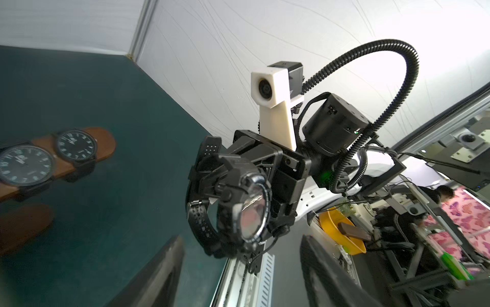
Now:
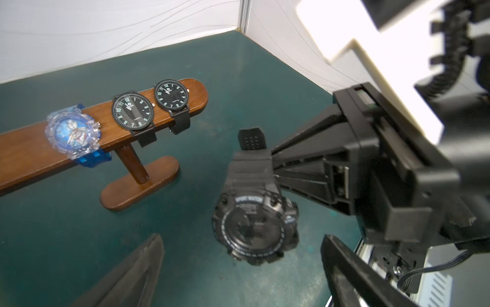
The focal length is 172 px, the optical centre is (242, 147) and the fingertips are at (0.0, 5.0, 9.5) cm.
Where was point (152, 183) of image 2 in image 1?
[9, 243]
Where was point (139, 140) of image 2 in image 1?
[25, 195]
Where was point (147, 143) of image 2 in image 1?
[31, 196]
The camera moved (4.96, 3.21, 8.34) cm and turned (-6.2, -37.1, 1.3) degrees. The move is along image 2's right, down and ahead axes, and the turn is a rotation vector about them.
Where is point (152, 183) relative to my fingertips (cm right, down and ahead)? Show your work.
Same point in image 1: (9, 243)
Lens distortion: small
Corrected for the turn = (9, 243) rotated by (6.2, 37.1, -1.3) degrees = (196, 192)
Shift in x = 196 - 152 = 44 px
Pixels from centre = 196 - 242 = -46 px
Depth = (focal length * move right - pixels from centre * move ahead) / shift = (172 * 4.96 - (-46) * 8.34) / 44 = (853.12 - (-383.64)) / 44 = 1236.76 / 44 = 28.1 cm
Right of the camera ~ -14.6 cm
Down from the camera ~ 5.5 cm
Offset = (right, down, depth) - fingertips = (-14.6, 5.5, 28.1) - (0.0, 5.0, 9.5) = (-14.6, 0.5, 18.6) cm
Between the fingers? no
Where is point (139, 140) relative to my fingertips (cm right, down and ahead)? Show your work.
Same point in image 1: (25, 195)
Lens distortion: small
Corrected for the turn = (25, 195) rotated by (6.2, 37.1, -1.3) degrees = (200, 164)
Shift in x = 200 - 139 = 61 px
Pixels from centre = 200 - 242 = -42 px
Depth = (focal length * move right - pixels from centre * move ahead) / shift = (172 * 4.96 - (-42) * 8.34) / 61 = (853.12 - (-350.28)) / 61 = 1203.4 / 61 = 19.7 cm
Right of the camera = (x - centre x) * depth / focal length = (139 - 242) * 19.7 / 172 = -11.8 cm
Down from the camera = (y - centre y) * depth / focal length = (140 - 147) * 19.7 / 172 = -0.8 cm
Offset = (right, down, depth) - fingertips = (-11.8, -0.8, 19.7) - (0.0, 5.0, 9.5) = (-11.8, -5.8, 10.2) cm
Between the fingers? no
